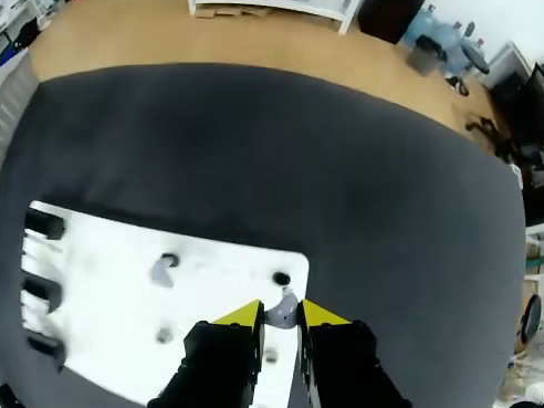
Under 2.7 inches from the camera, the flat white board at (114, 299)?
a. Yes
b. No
b
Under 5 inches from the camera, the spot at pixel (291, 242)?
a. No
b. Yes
a
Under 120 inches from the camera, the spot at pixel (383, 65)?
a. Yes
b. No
a
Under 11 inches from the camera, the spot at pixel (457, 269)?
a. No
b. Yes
b
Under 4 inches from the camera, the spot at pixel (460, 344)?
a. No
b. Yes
a
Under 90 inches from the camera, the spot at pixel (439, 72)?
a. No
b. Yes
b
